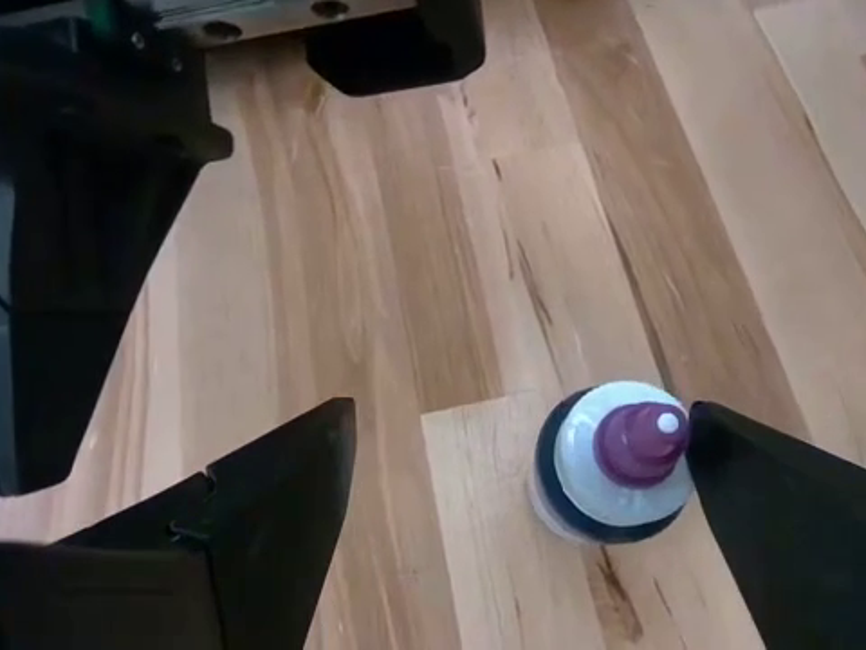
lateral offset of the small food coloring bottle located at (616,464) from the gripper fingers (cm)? 1.4 cm right
